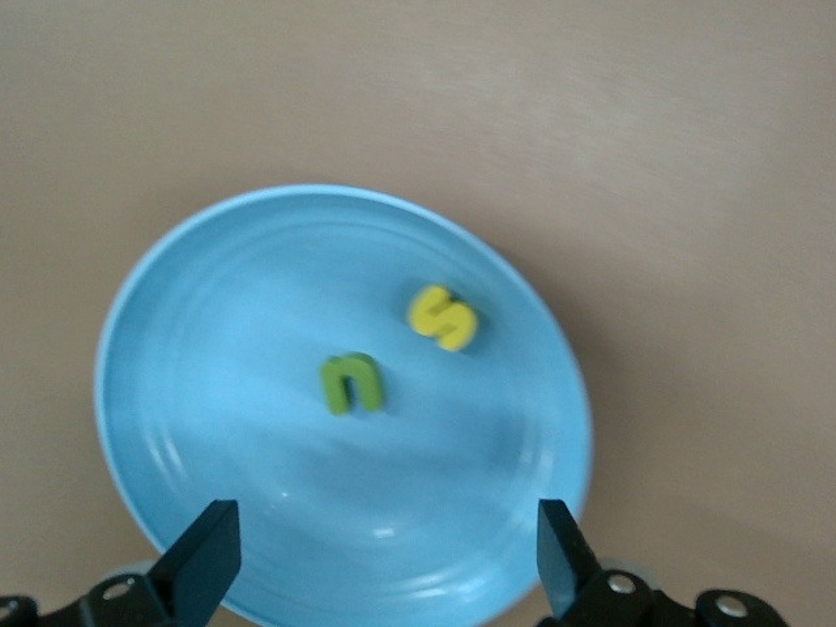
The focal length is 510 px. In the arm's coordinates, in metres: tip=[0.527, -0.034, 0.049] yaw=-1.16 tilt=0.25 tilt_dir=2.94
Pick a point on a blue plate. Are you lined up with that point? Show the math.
Blue plate: pixel (389, 515)
Spot straight below the gripper: (414, 432)
Offset right in the image ≈ -0.011 m
Offset up in the image ≈ -0.041 m
Image right, in the arm's axes = (cos(yaw), sin(yaw)) = (cos(-1.16), sin(-1.16)) = (0.399, -0.917)
Image up, in the arm's axes = (-sin(yaw), cos(yaw)) = (0.917, 0.399)
Move = offset right * image right + offset up * image up = -0.011 * (0.399, -0.917) + (-0.041) * (0.917, 0.399) = (-0.042, -0.006) m
Target = tip + move = (0.527, -0.034) + (-0.042, -0.006) = (0.485, -0.040) m
Distance to move = sqrt((-0.042)^2 + (-0.006)^2) = 0.042 m
Lined up (within 0.02 m)? 0.042 >= 0.02, so no
